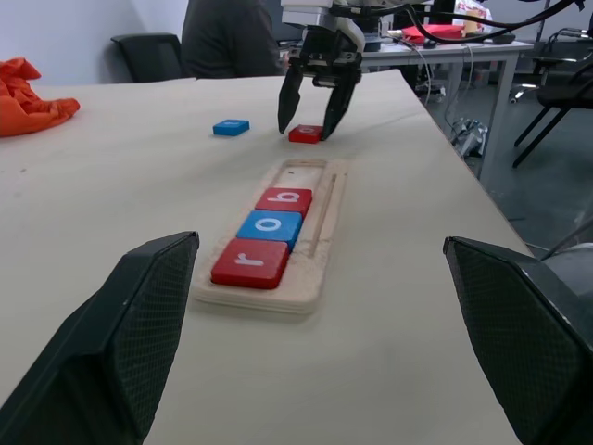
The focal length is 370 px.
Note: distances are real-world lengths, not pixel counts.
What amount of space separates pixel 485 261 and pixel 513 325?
0.62 inches

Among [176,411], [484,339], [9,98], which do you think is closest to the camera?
[484,339]

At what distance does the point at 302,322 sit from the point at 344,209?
0.096 meters

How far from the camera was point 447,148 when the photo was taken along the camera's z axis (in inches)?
12.12

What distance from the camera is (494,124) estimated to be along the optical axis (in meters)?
1.415

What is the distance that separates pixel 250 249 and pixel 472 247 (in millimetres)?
104

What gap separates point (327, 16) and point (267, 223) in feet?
0.691

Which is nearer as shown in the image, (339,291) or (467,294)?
(467,294)

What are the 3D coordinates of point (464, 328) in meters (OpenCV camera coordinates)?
(0.060, 0.037, 0.128)

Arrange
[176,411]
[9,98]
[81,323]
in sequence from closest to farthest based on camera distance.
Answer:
[81,323]
[176,411]
[9,98]

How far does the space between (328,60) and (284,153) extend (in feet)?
0.310

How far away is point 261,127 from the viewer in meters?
0.382

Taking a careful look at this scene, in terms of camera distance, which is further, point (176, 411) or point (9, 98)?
point (9, 98)

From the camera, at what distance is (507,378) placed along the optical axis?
7.2 cm

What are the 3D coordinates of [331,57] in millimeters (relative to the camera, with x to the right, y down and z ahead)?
(31, -150, 322)

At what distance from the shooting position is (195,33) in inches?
42.75

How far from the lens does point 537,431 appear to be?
0.064m

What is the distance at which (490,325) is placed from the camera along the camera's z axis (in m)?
0.079

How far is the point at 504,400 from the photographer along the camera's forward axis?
74 millimetres

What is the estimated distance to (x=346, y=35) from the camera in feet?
1.052

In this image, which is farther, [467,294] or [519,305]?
[467,294]

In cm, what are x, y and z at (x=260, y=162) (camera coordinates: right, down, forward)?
(-3.0, -5.2, 30.2)

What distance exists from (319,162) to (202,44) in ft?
3.280
